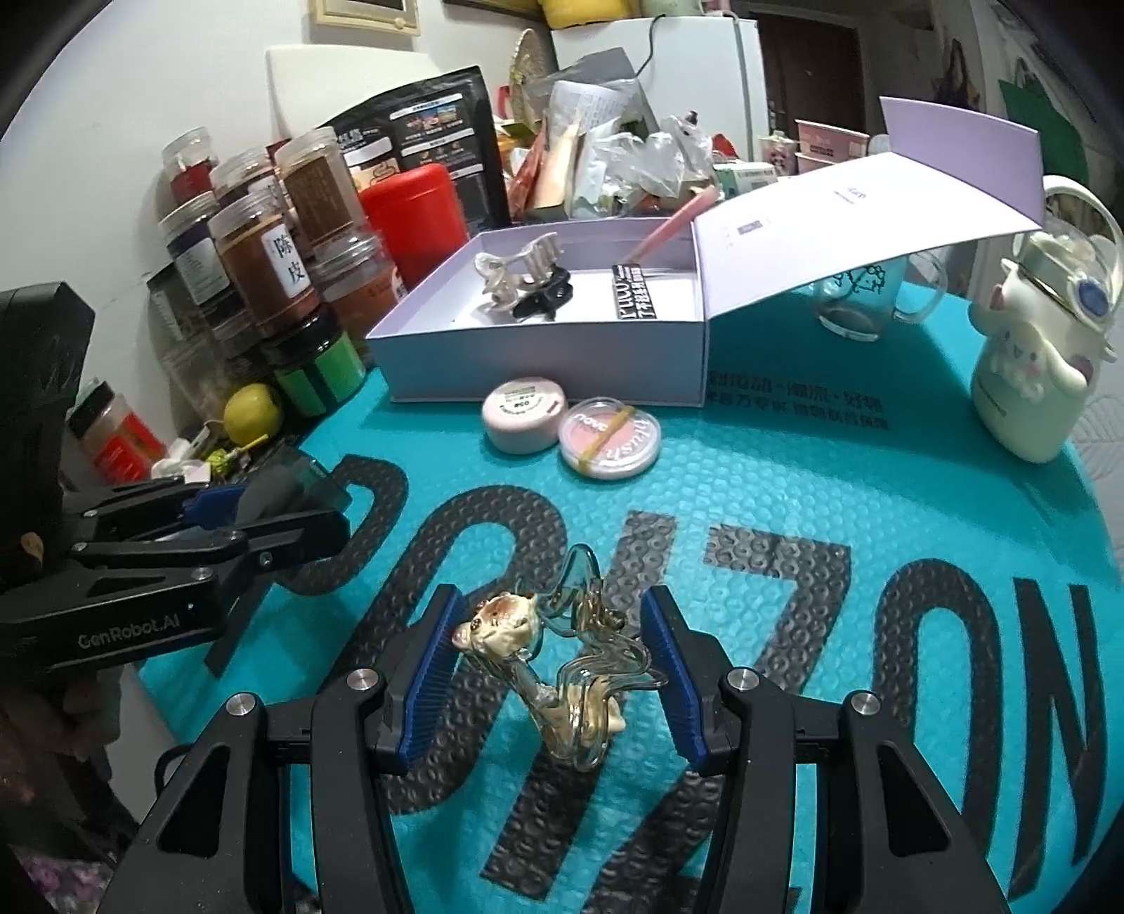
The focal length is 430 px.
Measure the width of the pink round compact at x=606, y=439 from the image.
2.1 in
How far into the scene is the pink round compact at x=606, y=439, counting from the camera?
8.8 in
